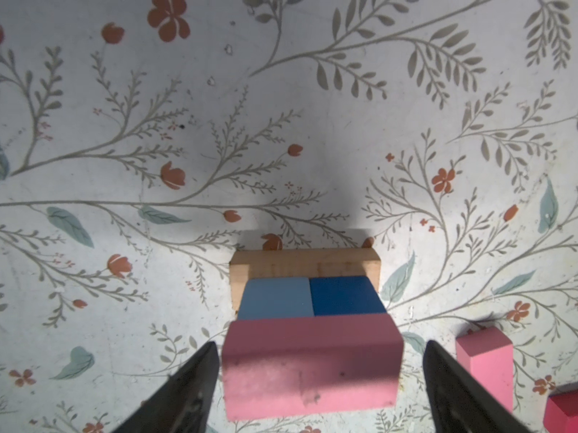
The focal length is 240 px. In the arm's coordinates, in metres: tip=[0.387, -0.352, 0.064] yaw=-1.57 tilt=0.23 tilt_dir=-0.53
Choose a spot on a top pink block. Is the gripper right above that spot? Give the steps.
Top pink block: pixel (310, 360)
Where the gripper would land: (318, 357)
Gap right in the picture ≈ -0.004 m
Gap up in the picture ≈ 0.010 m
Picture right, in the arm's axes = (cos(yaw), sin(yaw)) = (cos(-1.57), sin(-1.57)) = (0.001, -1.000)
Picture up, in the arm's axes = (-sin(yaw), cos(yaw)) = (1.000, 0.001)
Move = gap right · picture right + gap up · picture up = -0.004 · (0.001, -1.000) + 0.010 · (1.000, 0.001) = (0.010, 0.004) m
Target = tip + move = (0.387, -0.352) + (0.010, 0.004) = (0.397, -0.348) m
Length of the move = √(0.010² + 0.004²) = 0.011 m
Lined up (within 0.02 m)? 0.011 < 0.02, so yes
